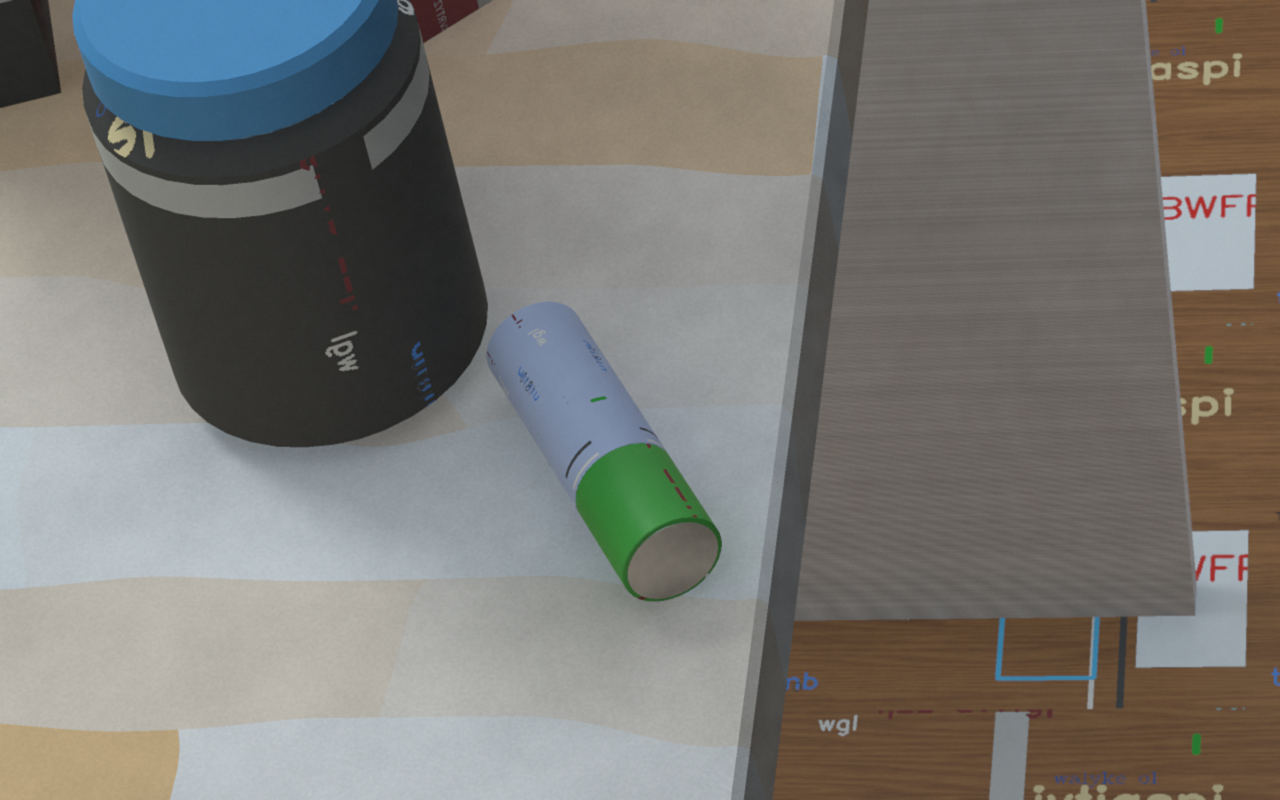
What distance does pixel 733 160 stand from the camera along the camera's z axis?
2.884 feet

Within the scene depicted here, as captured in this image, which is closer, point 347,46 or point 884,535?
point 347,46

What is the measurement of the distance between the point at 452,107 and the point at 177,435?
0.352ft

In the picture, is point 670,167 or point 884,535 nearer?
point 670,167

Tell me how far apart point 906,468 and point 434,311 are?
3.641 ft

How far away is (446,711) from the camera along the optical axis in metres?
0.783

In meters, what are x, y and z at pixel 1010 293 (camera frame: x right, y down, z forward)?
(0.165, -0.047, 1.827)

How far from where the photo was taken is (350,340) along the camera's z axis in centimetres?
81.1

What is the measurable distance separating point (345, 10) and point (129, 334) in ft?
0.409

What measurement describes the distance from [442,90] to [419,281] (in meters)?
0.107

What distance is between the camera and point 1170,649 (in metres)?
1.956

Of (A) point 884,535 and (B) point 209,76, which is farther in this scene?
(A) point 884,535

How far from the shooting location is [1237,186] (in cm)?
217.0

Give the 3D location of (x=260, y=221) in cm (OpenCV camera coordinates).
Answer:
(-7.3, -3.4, 78.5)

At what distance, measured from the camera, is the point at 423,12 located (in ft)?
3.006

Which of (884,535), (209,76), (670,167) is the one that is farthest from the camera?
(884,535)

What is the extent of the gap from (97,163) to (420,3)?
0.263 ft

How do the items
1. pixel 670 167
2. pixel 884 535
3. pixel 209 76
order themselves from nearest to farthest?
pixel 209 76 → pixel 670 167 → pixel 884 535

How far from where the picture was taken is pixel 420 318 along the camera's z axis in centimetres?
81.8

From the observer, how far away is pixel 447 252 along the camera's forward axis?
0.820 metres

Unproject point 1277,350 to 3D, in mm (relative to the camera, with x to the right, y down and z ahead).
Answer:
(323, -25, 2082)

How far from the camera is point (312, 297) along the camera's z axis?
801mm
